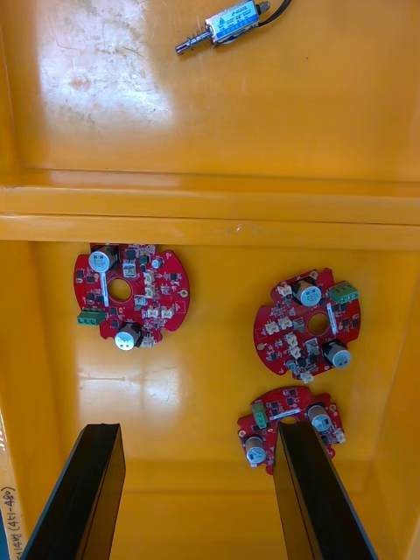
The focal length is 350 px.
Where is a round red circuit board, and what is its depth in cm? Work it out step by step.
Pixel: (157, 298)
Opposite edges: (76, 295), (189, 295)
Size in the image = 189 − 76 = 113 px
Physical size ≈ 8.9 cm
Distance = focal length × physical size ÷ size in the image = 350 × 8.9 ÷ 113 = 27.6 cm
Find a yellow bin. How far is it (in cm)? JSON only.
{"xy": [312, 135], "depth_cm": 23.5}
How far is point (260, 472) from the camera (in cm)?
33.3
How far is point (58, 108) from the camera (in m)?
0.23
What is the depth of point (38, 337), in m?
0.27
